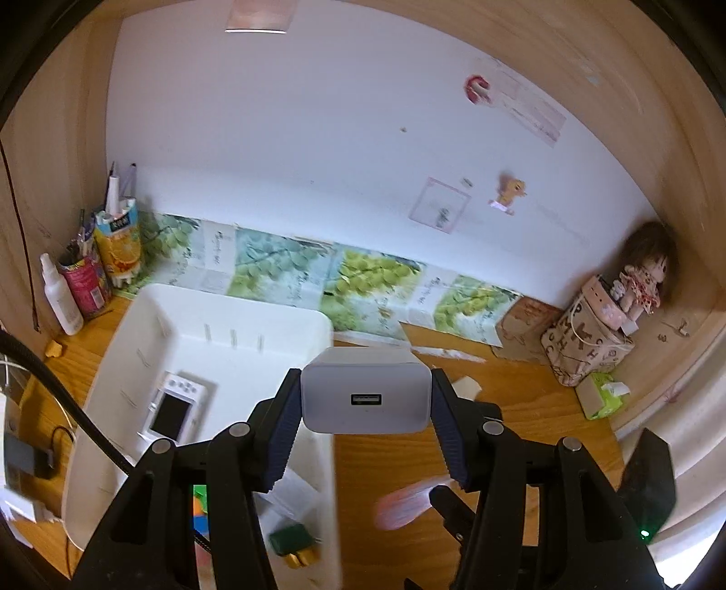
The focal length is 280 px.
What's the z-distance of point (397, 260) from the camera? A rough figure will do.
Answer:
I'd say 44cm.
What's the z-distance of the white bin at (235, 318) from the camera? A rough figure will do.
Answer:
I'd say 32cm.
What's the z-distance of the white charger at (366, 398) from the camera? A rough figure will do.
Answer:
I'd say 10cm.
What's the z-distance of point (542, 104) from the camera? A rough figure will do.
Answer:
I'd say 25cm.
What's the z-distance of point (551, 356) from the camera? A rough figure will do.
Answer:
I'd say 54cm.
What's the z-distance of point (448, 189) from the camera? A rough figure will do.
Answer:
I'd say 36cm.
